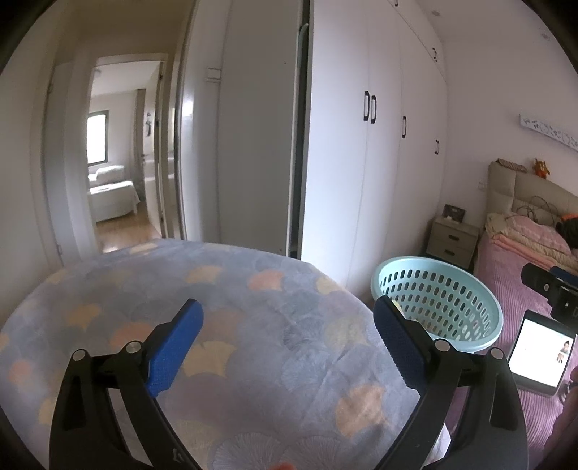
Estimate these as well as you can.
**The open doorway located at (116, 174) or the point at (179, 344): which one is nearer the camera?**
Closer: the point at (179, 344)

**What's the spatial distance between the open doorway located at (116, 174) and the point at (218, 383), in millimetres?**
roughly 4649 millimetres

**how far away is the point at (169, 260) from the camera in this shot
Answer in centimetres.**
I'd estimate 32.9 centimetres.

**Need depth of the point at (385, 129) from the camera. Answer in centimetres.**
Looks like 84.3 centimetres.

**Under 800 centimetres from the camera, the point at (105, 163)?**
Yes

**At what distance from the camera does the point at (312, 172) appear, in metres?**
About 0.611 metres from the camera.

